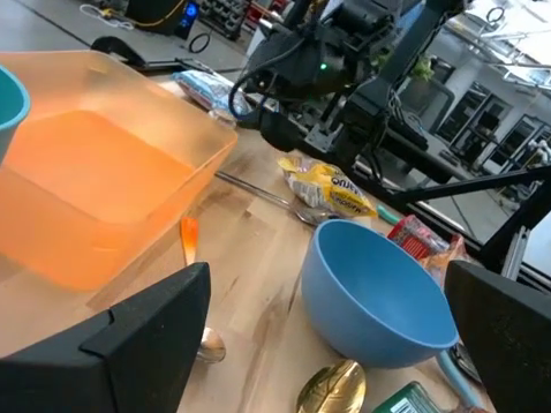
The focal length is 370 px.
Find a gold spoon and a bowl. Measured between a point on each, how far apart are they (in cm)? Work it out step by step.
Gold spoon: pixel (332, 392), depth ≈ 24.7 cm
Bowl: pixel (401, 315), depth ≈ 37.3 cm
Difference across the image ≈ 8.3 cm
Depth difference = 37.3 − 24.7 = 12.6 cm
Straight-line distance = √(difference across the image² + depth difference²) = √(8.3² + 12.6²) = 15.1 cm
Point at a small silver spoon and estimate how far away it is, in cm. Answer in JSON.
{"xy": [309, 215], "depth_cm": 51.0}
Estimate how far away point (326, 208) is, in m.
0.521
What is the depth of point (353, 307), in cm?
27.0
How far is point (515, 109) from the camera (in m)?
4.197
